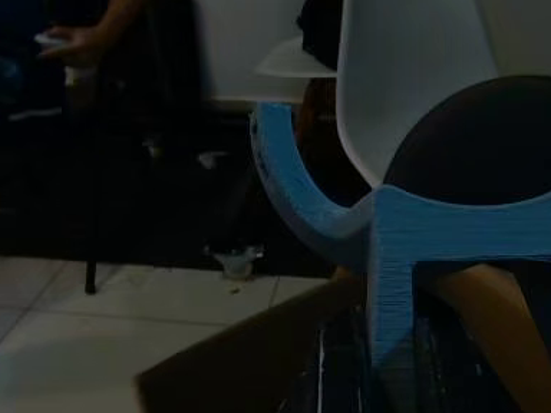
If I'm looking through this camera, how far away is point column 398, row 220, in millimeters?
Approx. 91mm
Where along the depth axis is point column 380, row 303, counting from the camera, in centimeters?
Approx. 8.8cm
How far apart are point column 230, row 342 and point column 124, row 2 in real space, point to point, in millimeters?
Approx. 1172mm
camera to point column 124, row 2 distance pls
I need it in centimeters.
Approx. 142.8cm
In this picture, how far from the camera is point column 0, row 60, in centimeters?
Approx. 122.6cm
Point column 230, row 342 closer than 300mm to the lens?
No
